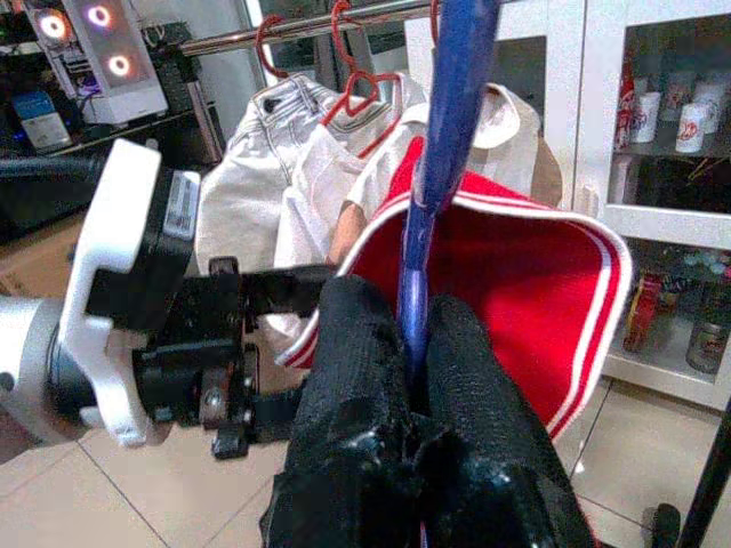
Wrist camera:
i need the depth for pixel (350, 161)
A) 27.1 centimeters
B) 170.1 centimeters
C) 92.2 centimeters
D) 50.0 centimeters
D) 50.0 centimeters
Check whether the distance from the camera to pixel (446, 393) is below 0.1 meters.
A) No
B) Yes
B) Yes
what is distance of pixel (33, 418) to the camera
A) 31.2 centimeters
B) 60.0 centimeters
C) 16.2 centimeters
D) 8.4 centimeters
C) 16.2 centimeters
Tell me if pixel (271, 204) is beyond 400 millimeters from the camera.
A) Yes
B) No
A) Yes
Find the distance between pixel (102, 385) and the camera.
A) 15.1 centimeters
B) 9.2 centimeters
A) 15.1 centimeters
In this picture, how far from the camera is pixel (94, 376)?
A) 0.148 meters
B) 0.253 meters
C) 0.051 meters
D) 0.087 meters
A) 0.148 meters
